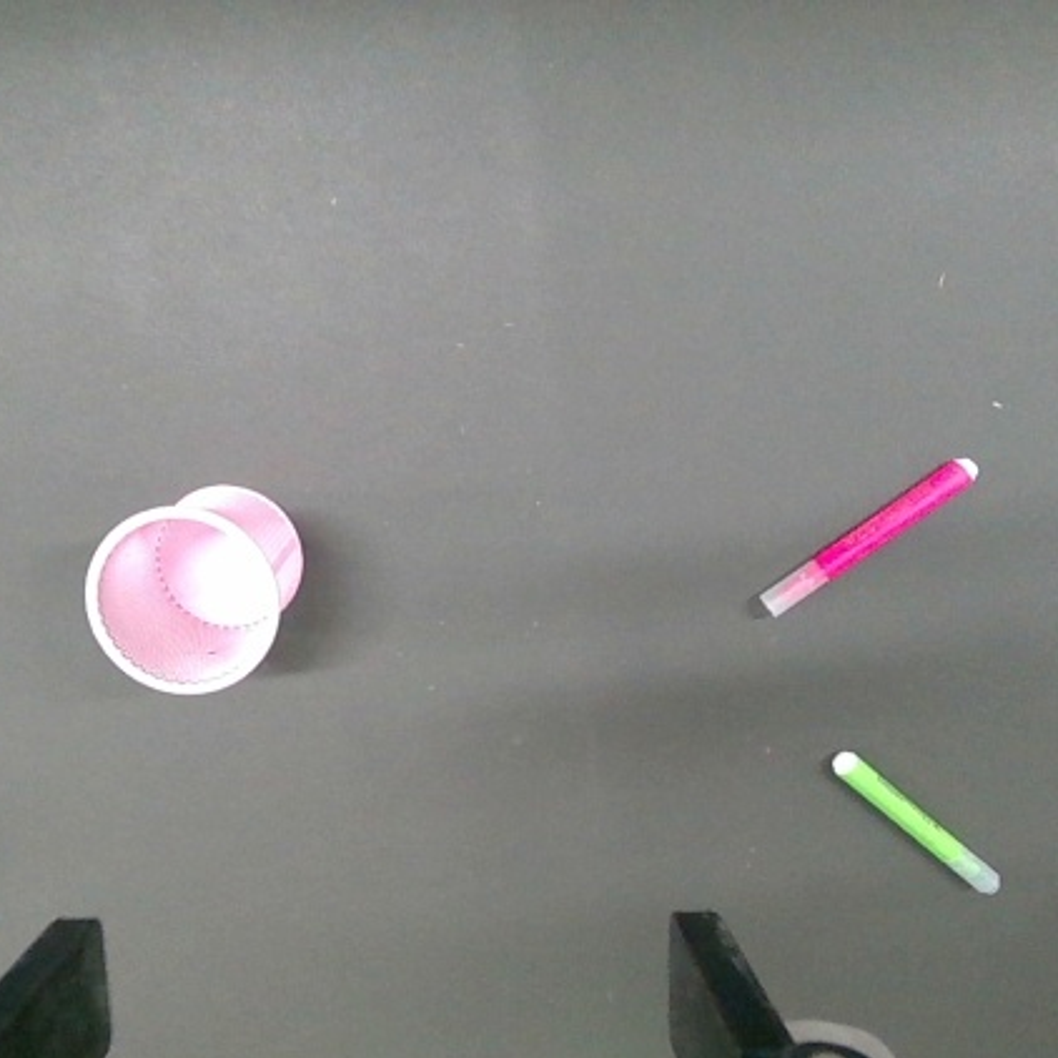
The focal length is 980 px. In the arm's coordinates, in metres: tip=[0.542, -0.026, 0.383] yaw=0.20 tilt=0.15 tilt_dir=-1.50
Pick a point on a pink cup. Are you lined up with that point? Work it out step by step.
Pink cup: at (191, 577)
Going straight down, the gripper lands at: (448, 562)
Gap right in the image ≈ -0.142 m
Gap up in the image ≈ -0.004 m
Image right, in the arm's axes = (cos(yaw), sin(yaw)) = (cos(0.20), sin(0.20)) = (0.980, 0.199)
Image up, in the arm's axes = (-sin(yaw), cos(yaw)) = (-0.199, 0.980)
Move = gap right · image right + gap up · image up = -0.142 · (0.980, 0.199) + (-0.004) · (-0.199, 0.980) = (-0.138, -0.032) m
Goal = tip + move = (0.542, -0.026) + (-0.138, -0.032) = (0.404, -0.058) m
Distance to move = √((-0.138)² + (-0.032)²) = 0.142 m
Lined up (within 0.02 m)? 0.142 ≥ 0.02, so no
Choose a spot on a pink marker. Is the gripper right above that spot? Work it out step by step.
Pink marker: at (833, 562)
Going straight down, the gripper lands at: (448, 562)
Gap right in the image ≈ 0.215 m
Gap up in the image ≈ -0.004 m
Image right, in the arm's axes = (cos(yaw), sin(yaw)) = (cos(0.20), sin(0.20)) = (0.980, 0.199)
Image up, in the arm's axes = (-sin(yaw), cos(yaw)) = (-0.199, 0.980)
Move = gap right · image right + gap up · image up = 0.215 · (0.980, 0.199) + (-0.004) · (-0.199, 0.980) = (0.211, 0.039) m
Goal = tip + move = (0.542, -0.026) + (0.211, 0.039) = (0.753, 0.013) m
Distance to move = √(0.211² + 0.039²) = 0.215 m
Lined up (within 0.02 m)? 0.215 ≥ 0.02, so no
